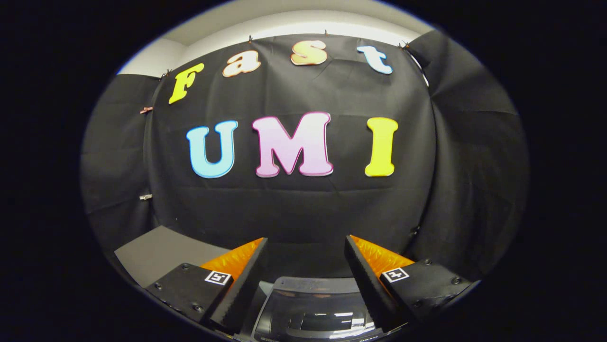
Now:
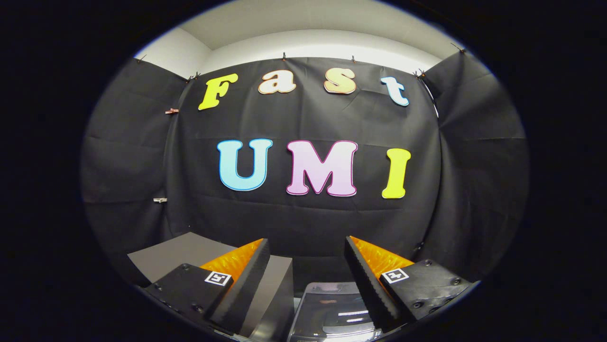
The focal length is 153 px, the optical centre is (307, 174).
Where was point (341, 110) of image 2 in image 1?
[311, 81]
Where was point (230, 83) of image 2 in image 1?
[197, 73]
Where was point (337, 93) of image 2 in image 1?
[306, 64]
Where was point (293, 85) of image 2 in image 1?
[257, 63]
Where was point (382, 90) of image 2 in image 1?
[359, 58]
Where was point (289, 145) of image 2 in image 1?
[254, 124]
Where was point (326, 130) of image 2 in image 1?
[294, 103]
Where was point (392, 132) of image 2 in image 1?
[373, 100]
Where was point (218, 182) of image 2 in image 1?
[191, 171]
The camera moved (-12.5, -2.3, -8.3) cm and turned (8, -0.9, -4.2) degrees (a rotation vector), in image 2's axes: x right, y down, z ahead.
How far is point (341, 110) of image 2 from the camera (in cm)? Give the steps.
Match in image 1: (311, 81)
Lens distortion: too large to triangulate
Depth by eye ≈ 73.2 cm
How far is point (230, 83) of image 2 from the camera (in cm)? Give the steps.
Match in image 1: (197, 73)
Lens distortion: too large to triangulate
Depth by eye ≈ 70.7 cm
